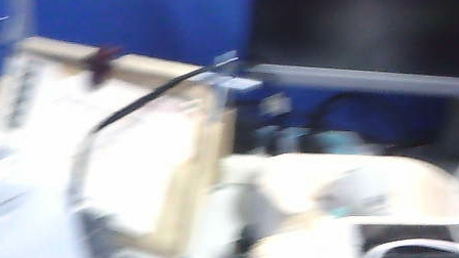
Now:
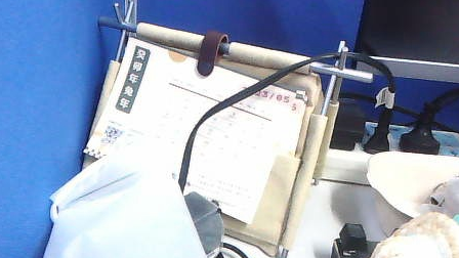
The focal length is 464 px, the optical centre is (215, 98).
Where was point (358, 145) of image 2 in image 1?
[261, 148]
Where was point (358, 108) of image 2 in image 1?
[255, 113]
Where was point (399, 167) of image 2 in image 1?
[294, 167]
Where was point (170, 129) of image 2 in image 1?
[64, 144]
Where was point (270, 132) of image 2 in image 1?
[167, 141]
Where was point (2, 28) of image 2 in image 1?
out of view
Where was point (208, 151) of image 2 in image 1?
[105, 164]
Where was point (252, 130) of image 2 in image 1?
[148, 140]
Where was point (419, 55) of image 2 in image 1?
[305, 61]
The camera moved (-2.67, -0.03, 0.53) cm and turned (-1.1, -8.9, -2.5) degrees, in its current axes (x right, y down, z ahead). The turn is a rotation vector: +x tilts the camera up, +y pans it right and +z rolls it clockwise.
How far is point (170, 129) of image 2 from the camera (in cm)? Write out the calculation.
In image 1: (64, 144)
Lens distortion: small
Corrected for the turn = (64, 144) rotated by (1.1, 8.9, 2.5) degrees = (139, 129)
Disparity in x = 139 - 170 = -31 px
Pixels from centre = 139 - 215 = -76 px
Depth = (focal length × move right - pixels from centre × move ahead) / disparity = (464 × (-2.67) - (-76) × 0.53) / (-31) = (-1238.88 - (-40.28)) / (-31) = -1198.6 / (-31) = 38.7 cm
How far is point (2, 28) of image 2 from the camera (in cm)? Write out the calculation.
In image 1: out of view, so can't triangulate
Depth ≈ 25.1 cm
